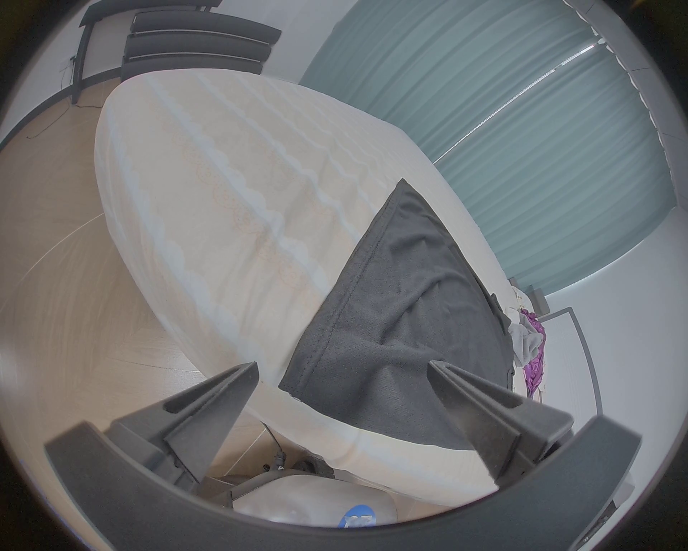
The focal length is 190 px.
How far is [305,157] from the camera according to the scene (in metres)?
0.201

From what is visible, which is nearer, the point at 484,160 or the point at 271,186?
the point at 271,186

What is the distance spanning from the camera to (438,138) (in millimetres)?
1192

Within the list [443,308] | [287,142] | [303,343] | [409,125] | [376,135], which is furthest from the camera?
[409,125]

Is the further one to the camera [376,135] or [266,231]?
[376,135]

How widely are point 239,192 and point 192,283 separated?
81 millimetres

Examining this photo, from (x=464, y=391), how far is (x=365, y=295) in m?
0.111

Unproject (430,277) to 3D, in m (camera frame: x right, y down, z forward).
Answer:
(0.117, 0.002, 0.240)

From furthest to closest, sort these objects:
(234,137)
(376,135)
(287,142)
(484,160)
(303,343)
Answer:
(484,160)
(376,135)
(287,142)
(234,137)
(303,343)

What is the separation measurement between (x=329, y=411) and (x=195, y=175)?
0.204 metres

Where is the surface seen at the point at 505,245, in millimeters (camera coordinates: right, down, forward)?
(1457, -270, 1346)

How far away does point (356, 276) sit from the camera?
16.7 centimetres

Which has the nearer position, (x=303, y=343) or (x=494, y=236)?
(x=303, y=343)

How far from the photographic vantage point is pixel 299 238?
0.151m

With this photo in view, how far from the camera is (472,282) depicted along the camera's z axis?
38.0 centimetres

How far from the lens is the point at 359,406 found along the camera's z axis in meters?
0.120

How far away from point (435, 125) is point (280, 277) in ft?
5.764

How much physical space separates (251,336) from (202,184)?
0.401ft

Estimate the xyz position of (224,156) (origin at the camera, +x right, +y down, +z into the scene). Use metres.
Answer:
(-0.109, -0.108, 0.134)

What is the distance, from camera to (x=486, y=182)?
46.48 inches

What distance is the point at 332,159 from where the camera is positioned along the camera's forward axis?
23.9cm

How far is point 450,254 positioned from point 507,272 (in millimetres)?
1751

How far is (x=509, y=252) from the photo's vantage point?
4.433 feet
